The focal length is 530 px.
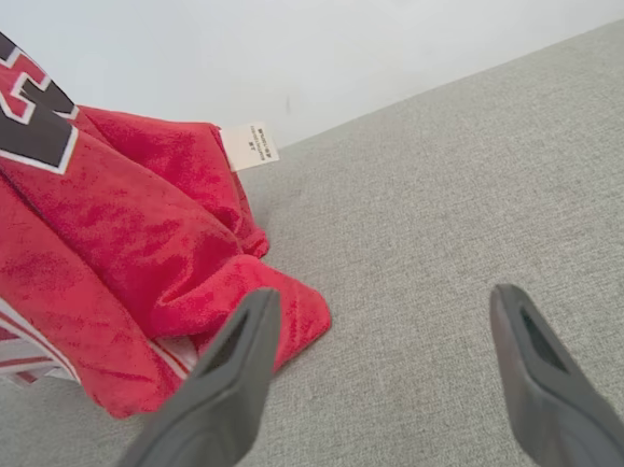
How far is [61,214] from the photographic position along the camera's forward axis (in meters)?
0.240

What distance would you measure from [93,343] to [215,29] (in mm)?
502

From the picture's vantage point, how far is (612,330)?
17.7 cm

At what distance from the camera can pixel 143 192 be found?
0.843 feet

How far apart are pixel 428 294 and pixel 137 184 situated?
14.1 centimetres

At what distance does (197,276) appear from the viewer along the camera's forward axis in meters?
0.257

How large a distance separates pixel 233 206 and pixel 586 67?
266 mm

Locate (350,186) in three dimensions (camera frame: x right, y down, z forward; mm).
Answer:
(26, -31, 345)

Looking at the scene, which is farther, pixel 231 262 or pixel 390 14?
pixel 390 14

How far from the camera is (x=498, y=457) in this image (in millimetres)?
164

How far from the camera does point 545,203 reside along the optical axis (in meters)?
0.244

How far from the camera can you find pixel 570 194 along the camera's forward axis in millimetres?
242

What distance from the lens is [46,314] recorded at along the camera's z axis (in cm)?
22.6

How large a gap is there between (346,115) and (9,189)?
48.5 centimetres

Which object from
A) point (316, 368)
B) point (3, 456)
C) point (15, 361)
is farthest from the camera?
point (3, 456)

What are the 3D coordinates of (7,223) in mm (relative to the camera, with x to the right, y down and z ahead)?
(-120, -3, 231)

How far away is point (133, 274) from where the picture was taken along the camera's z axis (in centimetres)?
24.8

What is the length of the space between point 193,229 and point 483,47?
19.30 inches

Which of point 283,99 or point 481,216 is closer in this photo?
point 481,216

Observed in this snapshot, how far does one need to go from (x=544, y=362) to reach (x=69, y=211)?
214 millimetres

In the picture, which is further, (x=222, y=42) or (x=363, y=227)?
(x=222, y=42)

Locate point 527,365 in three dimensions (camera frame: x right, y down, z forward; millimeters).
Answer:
(35, 22, 81)

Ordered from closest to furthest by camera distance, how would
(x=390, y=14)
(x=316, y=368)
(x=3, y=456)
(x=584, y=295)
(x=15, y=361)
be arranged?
(x=584, y=295)
(x=316, y=368)
(x=15, y=361)
(x=3, y=456)
(x=390, y=14)
